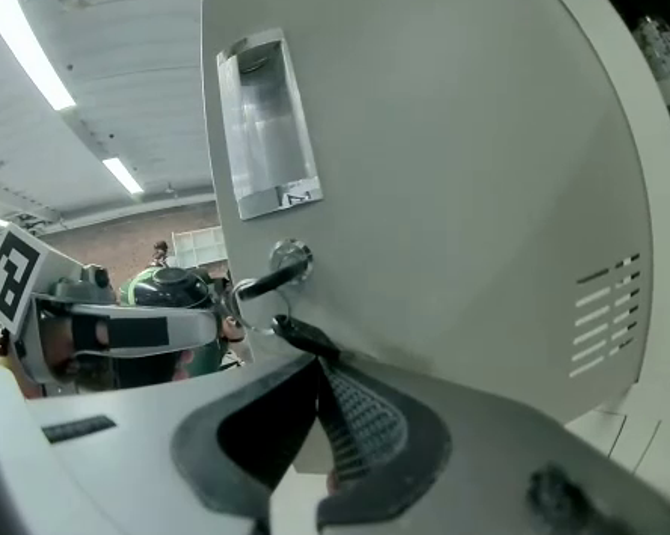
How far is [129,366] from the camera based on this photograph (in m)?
0.13

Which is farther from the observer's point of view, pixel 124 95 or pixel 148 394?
pixel 124 95

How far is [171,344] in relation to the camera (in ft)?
0.42

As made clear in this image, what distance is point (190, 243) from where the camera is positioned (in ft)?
12.23

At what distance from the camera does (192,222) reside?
3736 millimetres

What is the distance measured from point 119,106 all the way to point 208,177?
89.40 inches

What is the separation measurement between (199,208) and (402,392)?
15.305 ft

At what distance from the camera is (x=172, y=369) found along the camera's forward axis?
0.502 ft

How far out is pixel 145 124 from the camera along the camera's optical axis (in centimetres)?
176.7

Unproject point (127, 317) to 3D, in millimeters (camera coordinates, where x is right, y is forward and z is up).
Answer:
(-130, 112, -36)

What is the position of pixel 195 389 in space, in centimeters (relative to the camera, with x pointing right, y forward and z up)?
(-4.5, 6.4, -4.2)

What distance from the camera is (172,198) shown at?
3430mm

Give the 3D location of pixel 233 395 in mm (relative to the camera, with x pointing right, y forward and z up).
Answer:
(-31, 64, -41)

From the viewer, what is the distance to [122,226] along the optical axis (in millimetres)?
3116

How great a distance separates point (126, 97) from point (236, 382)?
2.83 metres

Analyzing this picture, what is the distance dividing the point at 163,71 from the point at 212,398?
257.1 centimetres

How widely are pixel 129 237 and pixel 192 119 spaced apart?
2665 millimetres

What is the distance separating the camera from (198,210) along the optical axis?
3.78 meters

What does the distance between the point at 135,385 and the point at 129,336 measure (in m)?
0.06
